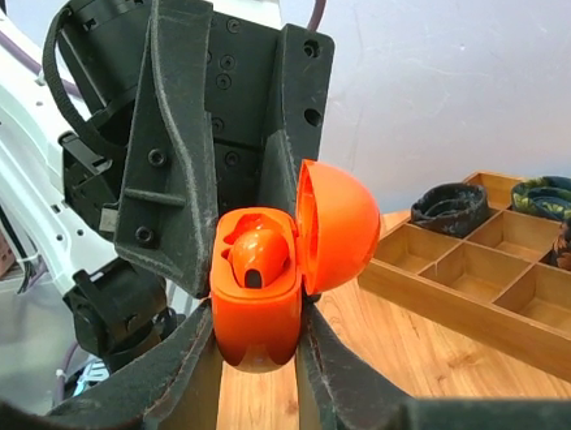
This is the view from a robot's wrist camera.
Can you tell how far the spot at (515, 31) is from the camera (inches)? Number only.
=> 27.3
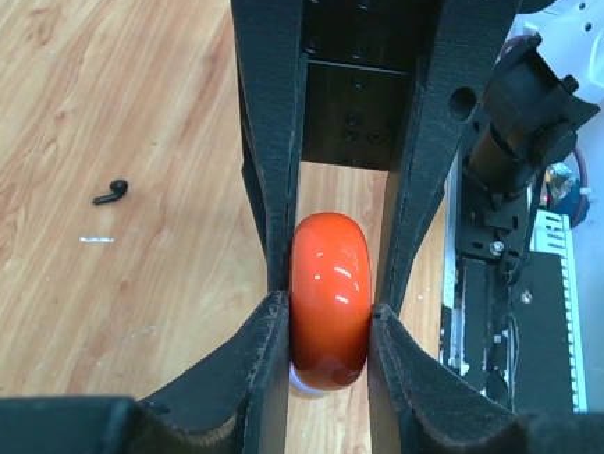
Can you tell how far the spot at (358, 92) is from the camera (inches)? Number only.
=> 7.3
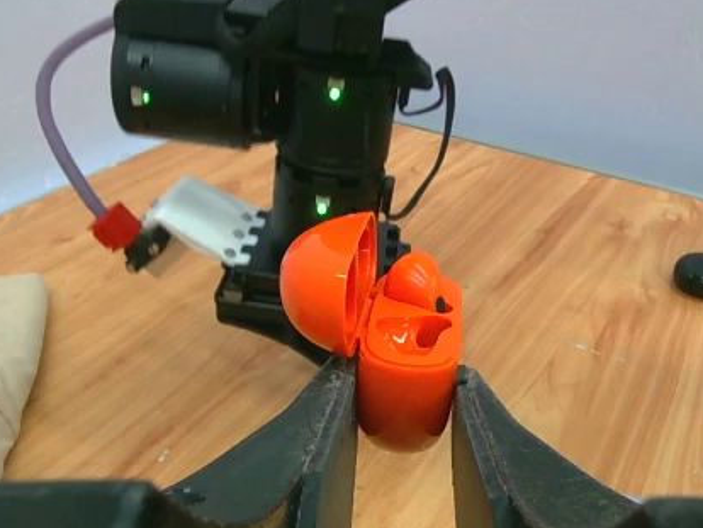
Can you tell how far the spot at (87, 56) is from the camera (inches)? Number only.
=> 28.3
